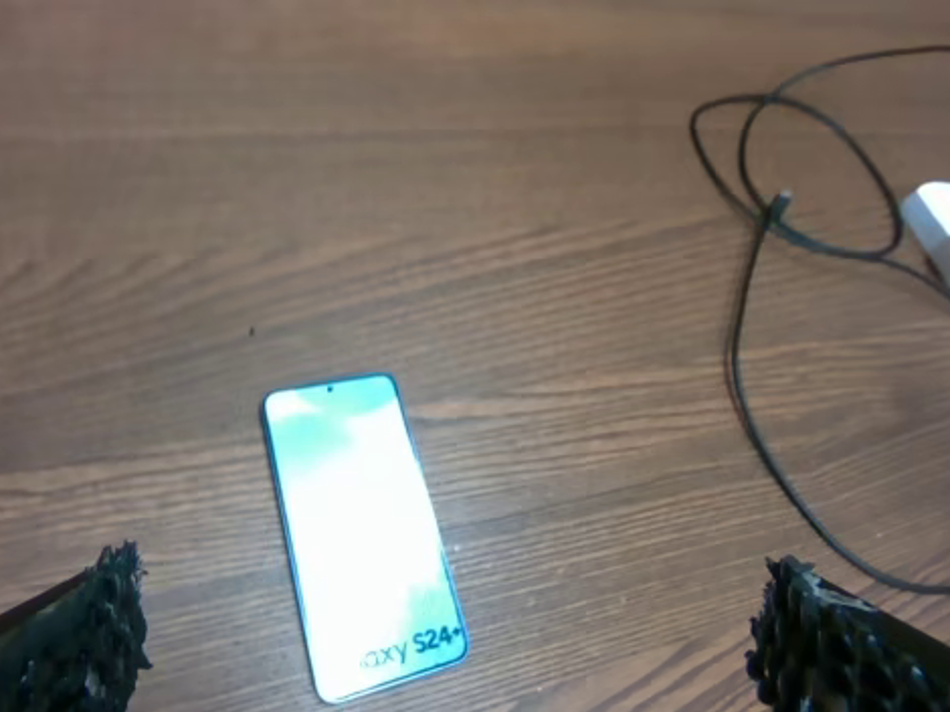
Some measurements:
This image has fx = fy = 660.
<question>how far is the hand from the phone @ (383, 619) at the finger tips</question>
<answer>Looks like 245 mm.</answer>
